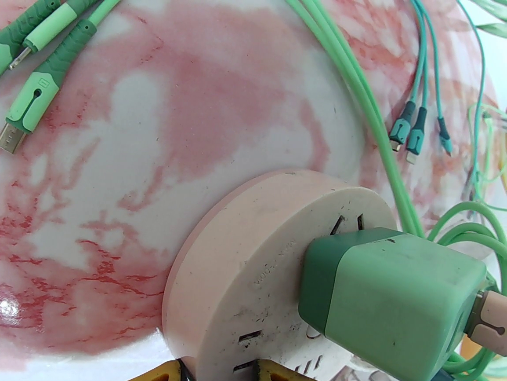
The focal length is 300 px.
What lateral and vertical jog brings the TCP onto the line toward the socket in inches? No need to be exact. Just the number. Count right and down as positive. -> [0, -1]
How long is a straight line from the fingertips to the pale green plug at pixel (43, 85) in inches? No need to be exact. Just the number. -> 4
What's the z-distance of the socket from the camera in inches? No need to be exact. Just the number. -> 3
